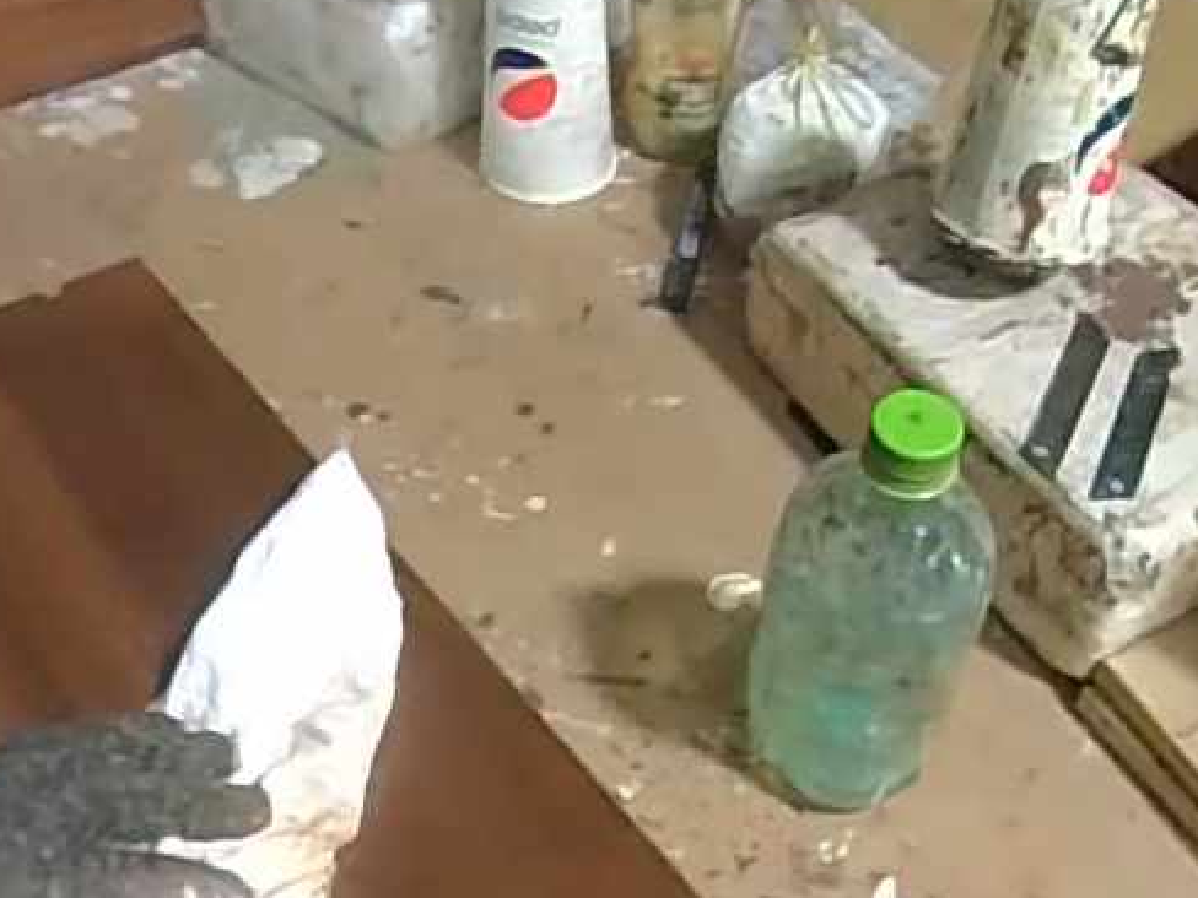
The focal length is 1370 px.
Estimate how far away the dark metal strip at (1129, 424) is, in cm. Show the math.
Edge pixels: (1160, 347), (1110, 501)
True size ≈ 6.9 cm
Size in pixels = √((1160 − 1110)² + (501 − 347)²) = 162 px
Depth = focal length × true size ÷ size in pixels = 1370 × 6.9 ÷ 162 = 58.4 cm
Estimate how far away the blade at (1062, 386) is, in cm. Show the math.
Edge pixels: (1096, 319), (1035, 469)
True size ≈ 7.1 cm
Size in pixels = √((1096 − 1035)² + (469 − 319)²) = 162 px
Depth = focal length × true size ÷ size in pixels = 1370 × 7.1 ÷ 162 = 60.0 cm
